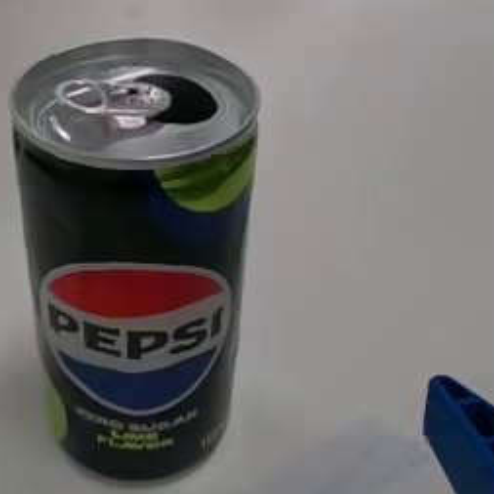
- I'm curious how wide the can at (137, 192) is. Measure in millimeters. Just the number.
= 48
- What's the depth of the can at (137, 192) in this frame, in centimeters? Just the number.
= 14.5
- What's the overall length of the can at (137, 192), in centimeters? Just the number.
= 11.3
